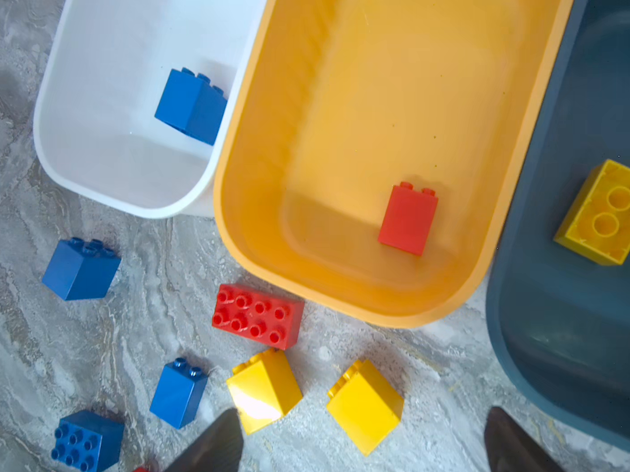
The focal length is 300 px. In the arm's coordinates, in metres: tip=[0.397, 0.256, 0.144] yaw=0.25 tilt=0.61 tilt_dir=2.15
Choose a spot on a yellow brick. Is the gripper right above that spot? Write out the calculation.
Yellow brick: at (264, 387)
Where the gripper would land: (396, 346)
Offset right in the picture: about -0.086 m
Offset up in the picture: about -0.023 m
Picture right, in the arm's axes = (cos(yaw), sin(yaw)) = (cos(0.25), sin(0.25)) = (0.969, 0.247)
Picture up, in the arm's axes = (-sin(yaw), cos(yaw)) = (-0.247, 0.969)
Move = offset right * picture right + offset up * picture up = -0.086 * (0.969, 0.247) + (-0.023) * (-0.247, 0.969) = (-0.078, -0.044) m
New position = tip + move = (0.397, 0.256) + (-0.078, -0.044) = (0.319, 0.212) m
Distance to move = sqrt((-0.078)^2 + (-0.044)^2) = 0.090 m
Lined up (within 0.02 m)? 0.090 >= 0.02, so no
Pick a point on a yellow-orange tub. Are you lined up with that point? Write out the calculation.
Yellow-orange tub: at (395, 85)
Where the gripper would land: (396, 346)
Offset right in the picture: about 0.004 m
Offset up in the picture: about 0.181 m
Picture right, in the arm's axes = (cos(yaw), sin(yaw)) = (cos(0.25), sin(0.25)) = (0.969, 0.247)
Picture up, in the arm's axes = (-sin(yaw), cos(yaw)) = (-0.247, 0.969)
Move = offset right * picture right + offset up * picture up = 0.004 * (0.969, 0.247) + 0.181 * (-0.247, 0.969) = (-0.041, 0.176) m
New position = tip + move = (0.397, 0.256) + (-0.041, 0.176) = (0.356, 0.432) m
Distance to move = sqrt((-0.041)^2 + 0.176^2) = 0.181 m
Lined up (within 0.02 m)? 0.181 >= 0.02, so no
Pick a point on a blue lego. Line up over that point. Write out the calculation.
Blue lego: at (84, 264)
Where the gripper would land: (396, 346)
Offset right in the picture: about -0.253 m
Offset up in the picture: about 0.059 m
Picture right, in the arm's axes = (cos(yaw), sin(yaw)) = (cos(0.25), sin(0.25)) = (0.969, 0.247)
Picture up, in the arm's axes = (-sin(yaw), cos(yaw)) = (-0.247, 0.969)
Move = offset right * picture right + offset up * picture up = -0.253 * (0.969, 0.247) + 0.059 * (-0.247, 0.969) = (-0.260, -0.005) m
New position = tip + move = (0.397, 0.256) + (-0.260, -0.005) = (0.137, 0.251) m
Distance to move = sqrt((-0.260)^2 + (-0.005)^2) = 0.260 m
Lined up already (within 0.02 m)? 0.260 >= 0.02, so no
